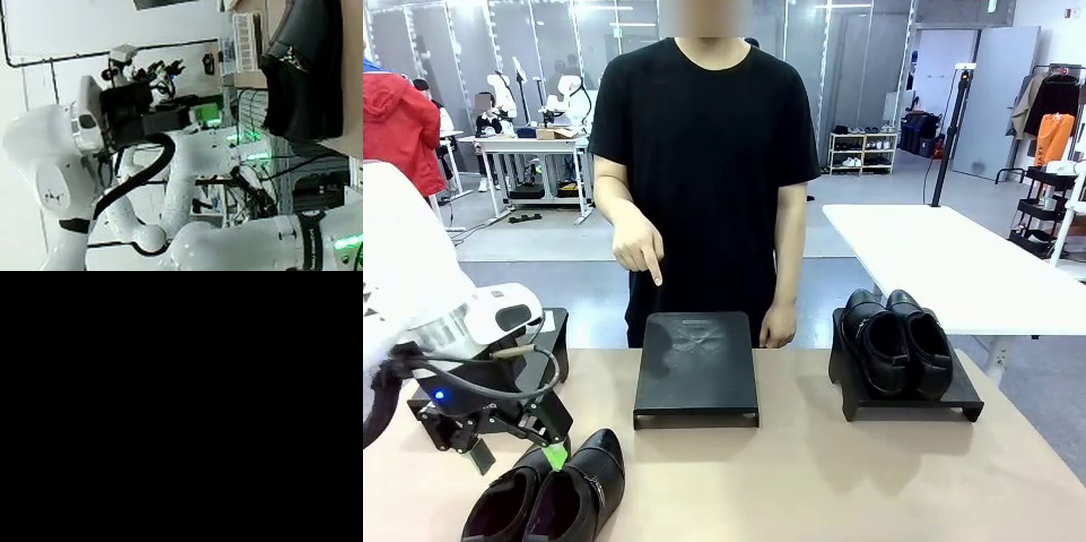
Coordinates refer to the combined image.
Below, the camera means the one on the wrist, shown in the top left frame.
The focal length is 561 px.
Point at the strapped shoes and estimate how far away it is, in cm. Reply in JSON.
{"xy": [306, 53], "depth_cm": 75.4}
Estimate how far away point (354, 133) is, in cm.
74.6
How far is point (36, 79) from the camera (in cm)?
485.1
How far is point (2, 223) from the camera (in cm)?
495.0
